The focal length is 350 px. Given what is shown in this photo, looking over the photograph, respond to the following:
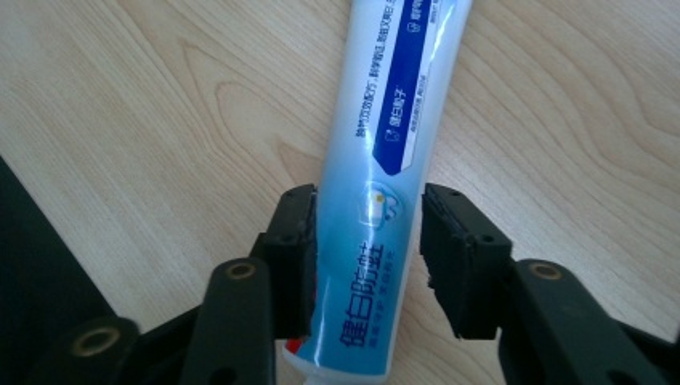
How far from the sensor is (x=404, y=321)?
0.473ft

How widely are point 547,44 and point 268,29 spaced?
0.130 metres

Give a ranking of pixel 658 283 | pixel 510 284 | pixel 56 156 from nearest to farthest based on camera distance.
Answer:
pixel 510 284, pixel 658 283, pixel 56 156

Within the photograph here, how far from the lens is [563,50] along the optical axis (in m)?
0.157

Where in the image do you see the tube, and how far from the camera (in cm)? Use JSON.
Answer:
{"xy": [392, 103], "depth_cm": 12.5}

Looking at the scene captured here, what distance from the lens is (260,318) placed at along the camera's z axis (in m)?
0.057

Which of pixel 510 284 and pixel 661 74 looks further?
pixel 661 74

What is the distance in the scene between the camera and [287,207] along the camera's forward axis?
0.088 meters

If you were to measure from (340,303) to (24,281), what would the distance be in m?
0.153

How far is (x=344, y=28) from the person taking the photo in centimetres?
16.6

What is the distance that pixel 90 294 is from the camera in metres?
0.153

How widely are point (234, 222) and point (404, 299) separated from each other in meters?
0.080

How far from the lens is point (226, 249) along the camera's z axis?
153 mm

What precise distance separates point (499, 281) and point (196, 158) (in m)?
0.136

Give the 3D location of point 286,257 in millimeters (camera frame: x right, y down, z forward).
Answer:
(-11, 14, 73)

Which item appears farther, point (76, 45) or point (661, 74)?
point (76, 45)

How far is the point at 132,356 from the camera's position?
0.053 m

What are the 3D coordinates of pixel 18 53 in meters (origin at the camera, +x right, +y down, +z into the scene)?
(-0.161, -0.069, 0.174)
